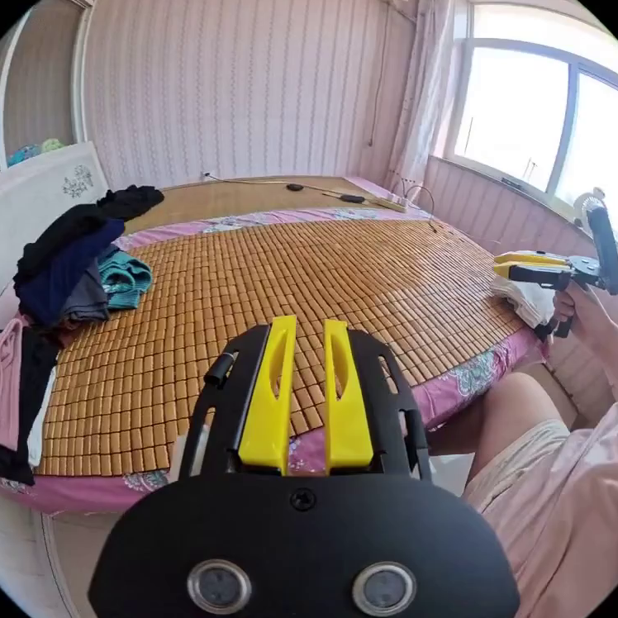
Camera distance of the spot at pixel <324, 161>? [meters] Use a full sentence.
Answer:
The z-distance from the camera to the spot at pixel <324, 161> is 2.097 m.
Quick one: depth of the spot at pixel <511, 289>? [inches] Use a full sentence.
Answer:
The camera sees the spot at pixel <511, 289> at a depth of 27.8 in.
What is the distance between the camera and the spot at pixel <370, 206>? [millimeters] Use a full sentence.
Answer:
The z-distance from the camera to the spot at pixel <370, 206> is 1460 mm.
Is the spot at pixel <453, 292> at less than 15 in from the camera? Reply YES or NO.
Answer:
NO
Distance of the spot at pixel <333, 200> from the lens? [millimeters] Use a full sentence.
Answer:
Seen from the camera, the spot at pixel <333, 200> lies at a depth of 1478 mm.
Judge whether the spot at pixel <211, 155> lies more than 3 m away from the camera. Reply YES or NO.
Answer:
NO
